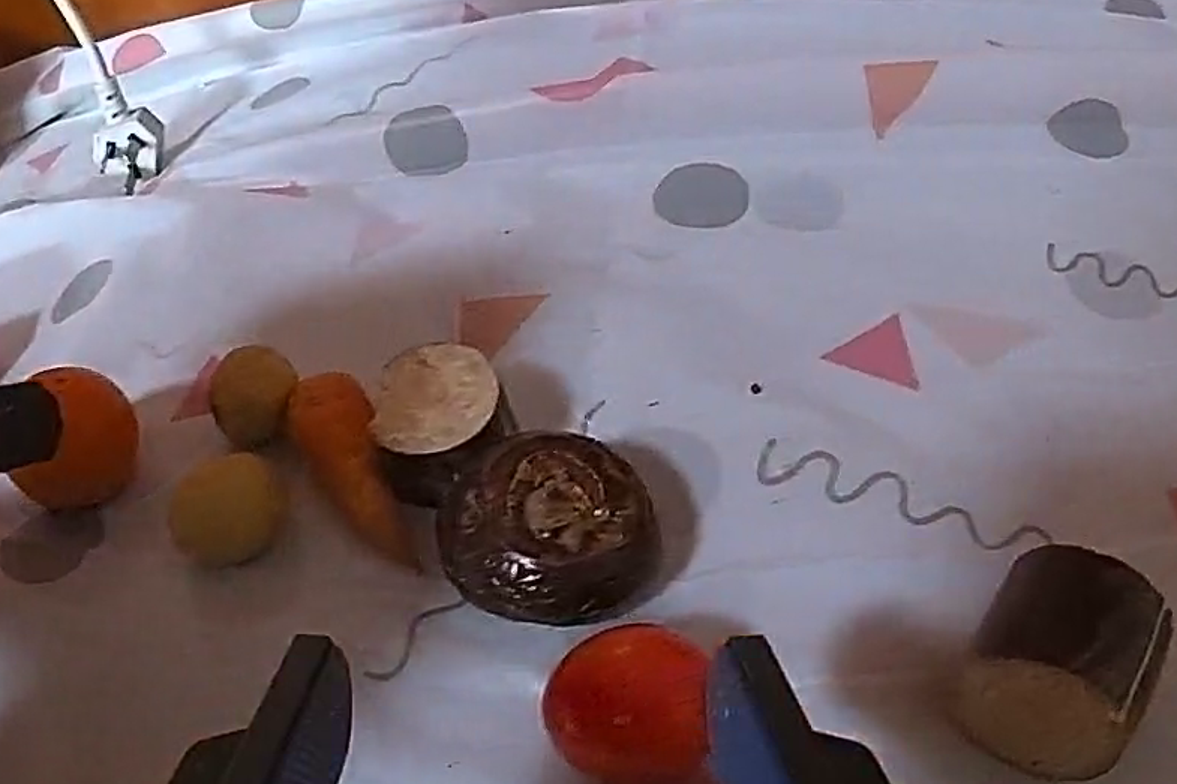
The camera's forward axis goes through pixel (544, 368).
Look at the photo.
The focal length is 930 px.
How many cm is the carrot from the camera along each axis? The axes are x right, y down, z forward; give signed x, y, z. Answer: -4.8, 0.0, 21.9
